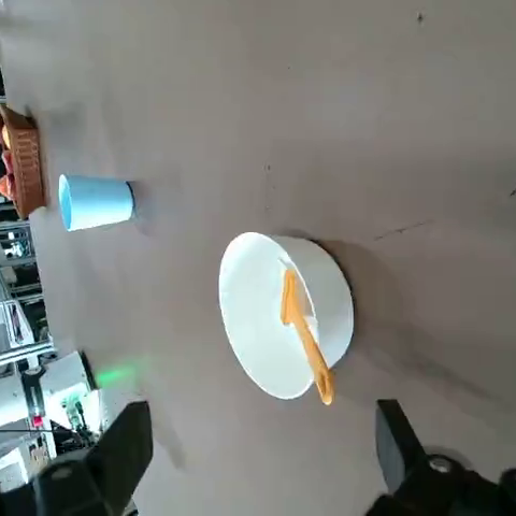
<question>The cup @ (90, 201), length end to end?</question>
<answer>101 millimeters</answer>
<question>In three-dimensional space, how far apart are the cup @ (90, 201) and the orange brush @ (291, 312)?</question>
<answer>374 millimeters</answer>
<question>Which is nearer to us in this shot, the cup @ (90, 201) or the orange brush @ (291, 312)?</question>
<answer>the orange brush</answer>
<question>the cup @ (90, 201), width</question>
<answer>65 millimeters</answer>
